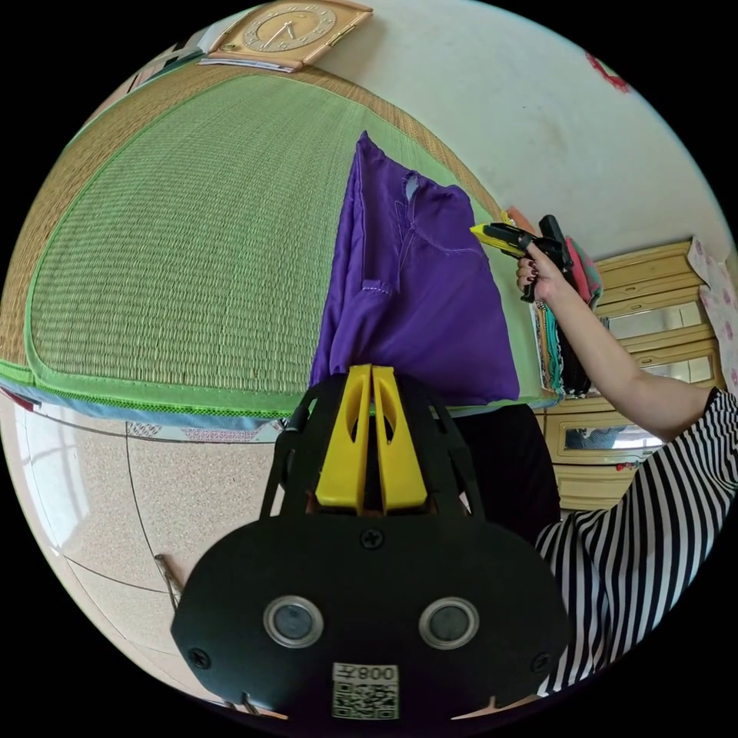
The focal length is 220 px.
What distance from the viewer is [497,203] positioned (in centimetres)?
74.0

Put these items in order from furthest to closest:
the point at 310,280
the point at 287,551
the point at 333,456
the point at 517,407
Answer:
1. the point at 517,407
2. the point at 310,280
3. the point at 333,456
4. the point at 287,551

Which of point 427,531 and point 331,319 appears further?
point 331,319

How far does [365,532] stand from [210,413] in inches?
4.86

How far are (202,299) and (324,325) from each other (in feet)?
0.30

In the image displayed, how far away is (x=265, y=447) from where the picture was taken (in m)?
0.59

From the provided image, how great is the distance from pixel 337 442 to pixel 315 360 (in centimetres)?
9.1

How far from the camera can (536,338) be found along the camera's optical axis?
2.216ft

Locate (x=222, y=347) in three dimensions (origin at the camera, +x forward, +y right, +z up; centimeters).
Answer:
(12.4, -10.0, 1.9)

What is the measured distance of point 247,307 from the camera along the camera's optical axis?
0.14 meters

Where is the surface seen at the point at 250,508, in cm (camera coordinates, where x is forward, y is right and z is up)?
(52.5, -37.0, -40.8)

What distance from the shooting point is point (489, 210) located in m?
0.62

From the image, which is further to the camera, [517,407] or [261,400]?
[517,407]

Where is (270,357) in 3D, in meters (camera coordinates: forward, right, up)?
(0.143, -0.072, 0.013)

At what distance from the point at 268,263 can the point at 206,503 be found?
2.188 feet

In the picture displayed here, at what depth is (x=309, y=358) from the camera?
0.16m

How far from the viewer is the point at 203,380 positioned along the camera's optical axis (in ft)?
0.37

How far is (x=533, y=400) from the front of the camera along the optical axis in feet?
1.77

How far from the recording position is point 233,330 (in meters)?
0.13

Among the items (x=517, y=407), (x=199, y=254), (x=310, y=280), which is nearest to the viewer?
(x=199, y=254)

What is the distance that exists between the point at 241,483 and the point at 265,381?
0.59 m

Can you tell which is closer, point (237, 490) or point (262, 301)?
point (262, 301)

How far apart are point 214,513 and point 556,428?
192.6cm
